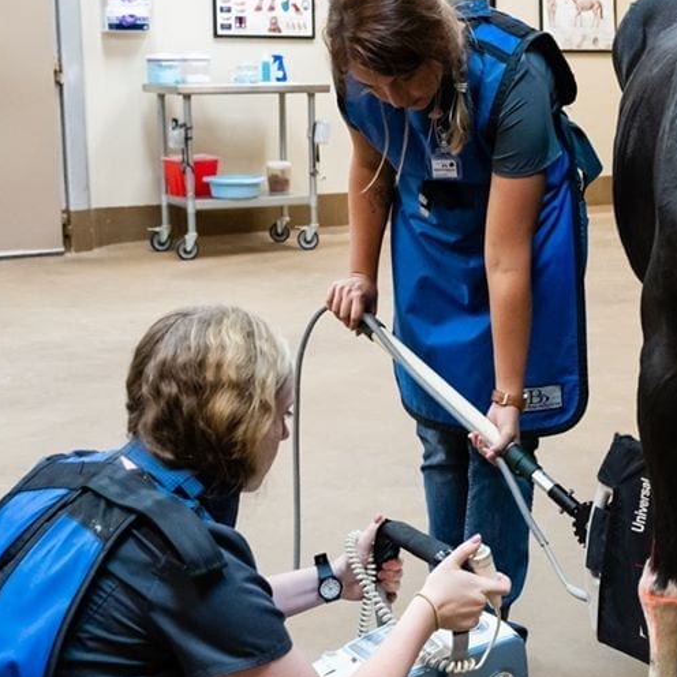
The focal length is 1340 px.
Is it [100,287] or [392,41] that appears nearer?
[392,41]

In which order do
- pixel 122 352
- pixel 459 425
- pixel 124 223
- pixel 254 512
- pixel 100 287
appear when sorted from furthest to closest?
pixel 124 223
pixel 100 287
pixel 122 352
pixel 254 512
pixel 459 425

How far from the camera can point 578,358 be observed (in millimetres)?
2298

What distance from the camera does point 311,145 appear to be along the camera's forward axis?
763 cm

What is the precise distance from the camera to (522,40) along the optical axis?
214 centimetres

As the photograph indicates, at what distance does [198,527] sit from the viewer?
130 centimetres

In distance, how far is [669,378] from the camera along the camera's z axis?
1.93m

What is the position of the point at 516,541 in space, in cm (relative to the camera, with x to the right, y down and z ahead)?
(32, 36, 238)

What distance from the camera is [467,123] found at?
6.86 ft

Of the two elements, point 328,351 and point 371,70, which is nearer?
point 371,70

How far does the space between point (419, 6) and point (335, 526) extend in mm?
1578

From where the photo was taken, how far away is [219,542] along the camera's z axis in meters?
1.35

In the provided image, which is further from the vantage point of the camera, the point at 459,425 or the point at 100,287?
the point at 100,287

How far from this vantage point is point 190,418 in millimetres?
1383

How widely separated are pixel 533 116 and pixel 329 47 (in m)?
0.33

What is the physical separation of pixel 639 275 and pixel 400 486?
983 millimetres

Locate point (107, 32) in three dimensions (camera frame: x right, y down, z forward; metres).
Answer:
(-1.29, -1.72, 7.58)

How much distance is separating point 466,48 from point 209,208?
17.9 ft

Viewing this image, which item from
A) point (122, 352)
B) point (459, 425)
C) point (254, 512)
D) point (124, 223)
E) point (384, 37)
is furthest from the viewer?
point (124, 223)

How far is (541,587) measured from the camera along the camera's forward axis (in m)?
2.93

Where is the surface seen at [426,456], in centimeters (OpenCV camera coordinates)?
(16, 21, 244)

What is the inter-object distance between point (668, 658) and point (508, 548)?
16.8 inches

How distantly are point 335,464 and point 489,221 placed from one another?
5.56ft
